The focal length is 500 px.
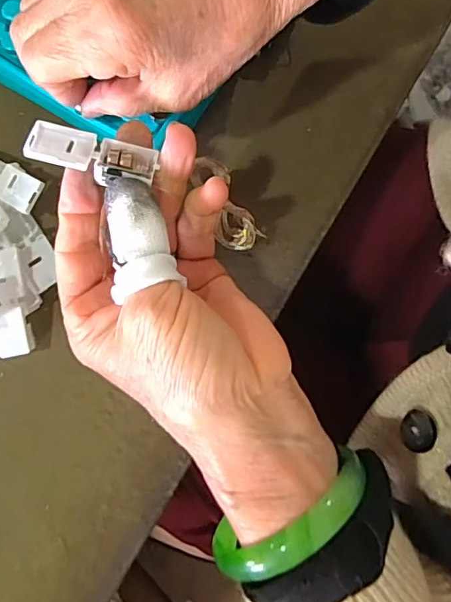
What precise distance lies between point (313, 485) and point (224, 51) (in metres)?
0.18

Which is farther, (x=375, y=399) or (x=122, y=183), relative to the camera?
(x=375, y=399)

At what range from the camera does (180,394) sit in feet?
0.63

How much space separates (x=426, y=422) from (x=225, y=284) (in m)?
0.12

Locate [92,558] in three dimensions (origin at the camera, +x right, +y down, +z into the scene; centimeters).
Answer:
(-6.4, 11.9, 25.6)

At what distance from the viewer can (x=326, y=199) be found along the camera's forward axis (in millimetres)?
286

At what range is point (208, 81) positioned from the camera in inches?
8.36

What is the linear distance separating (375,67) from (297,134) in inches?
2.72

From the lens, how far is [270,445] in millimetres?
206

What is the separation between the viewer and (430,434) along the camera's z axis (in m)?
0.27

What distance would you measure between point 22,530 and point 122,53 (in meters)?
0.23

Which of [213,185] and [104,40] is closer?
[104,40]

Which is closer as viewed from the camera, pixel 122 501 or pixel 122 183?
pixel 122 183

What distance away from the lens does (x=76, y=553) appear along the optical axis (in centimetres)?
25.6

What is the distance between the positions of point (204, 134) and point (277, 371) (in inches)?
5.92

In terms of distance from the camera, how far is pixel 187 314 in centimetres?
19.2

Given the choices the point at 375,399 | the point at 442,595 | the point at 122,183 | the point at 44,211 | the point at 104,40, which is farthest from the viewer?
the point at 375,399

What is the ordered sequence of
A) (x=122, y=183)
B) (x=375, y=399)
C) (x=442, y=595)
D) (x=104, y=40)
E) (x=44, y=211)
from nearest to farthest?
1. (x=104, y=40)
2. (x=122, y=183)
3. (x=442, y=595)
4. (x=44, y=211)
5. (x=375, y=399)

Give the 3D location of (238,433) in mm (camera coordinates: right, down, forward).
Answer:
(4, 48, 200)

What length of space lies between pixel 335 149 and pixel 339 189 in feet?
0.08

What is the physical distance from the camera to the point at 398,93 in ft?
0.98

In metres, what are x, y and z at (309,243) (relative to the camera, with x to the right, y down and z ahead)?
(0.046, -0.034, 0.283)

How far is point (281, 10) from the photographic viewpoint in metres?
0.20
